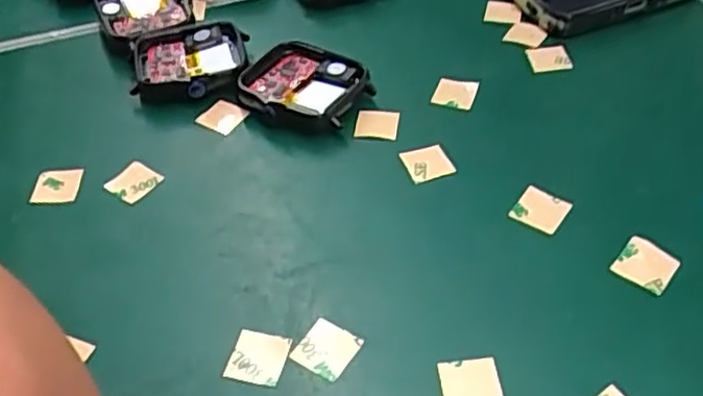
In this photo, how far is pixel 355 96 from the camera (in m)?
0.260

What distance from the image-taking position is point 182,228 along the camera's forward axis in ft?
0.757

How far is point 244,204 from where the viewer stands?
0.235 metres

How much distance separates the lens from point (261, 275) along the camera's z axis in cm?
21.5

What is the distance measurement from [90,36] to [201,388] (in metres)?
0.184

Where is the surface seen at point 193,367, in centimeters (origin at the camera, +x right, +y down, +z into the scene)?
(-4.4, 4.7, 19.3)

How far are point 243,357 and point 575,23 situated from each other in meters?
0.195

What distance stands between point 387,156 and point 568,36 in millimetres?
103

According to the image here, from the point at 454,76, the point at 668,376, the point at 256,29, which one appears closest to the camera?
the point at 668,376

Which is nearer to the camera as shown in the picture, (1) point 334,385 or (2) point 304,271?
(1) point 334,385

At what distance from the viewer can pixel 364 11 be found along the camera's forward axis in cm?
31.7

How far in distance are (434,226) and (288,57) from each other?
0.096m

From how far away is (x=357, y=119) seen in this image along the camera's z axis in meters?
0.259

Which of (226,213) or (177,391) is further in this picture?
(226,213)

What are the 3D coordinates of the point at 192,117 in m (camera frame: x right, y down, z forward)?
(-0.061, -0.031, 0.268)

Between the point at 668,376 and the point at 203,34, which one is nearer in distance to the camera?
the point at 668,376

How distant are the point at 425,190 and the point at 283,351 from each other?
7.6 centimetres

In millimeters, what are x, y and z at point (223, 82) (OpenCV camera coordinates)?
(-49, -45, 271)

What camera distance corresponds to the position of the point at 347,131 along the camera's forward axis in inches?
10.03

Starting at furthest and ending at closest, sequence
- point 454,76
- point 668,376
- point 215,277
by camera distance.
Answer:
point 454,76
point 215,277
point 668,376

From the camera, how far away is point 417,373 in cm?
19.0

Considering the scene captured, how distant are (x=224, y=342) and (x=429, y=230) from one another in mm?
73

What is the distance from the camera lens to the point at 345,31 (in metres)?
0.314
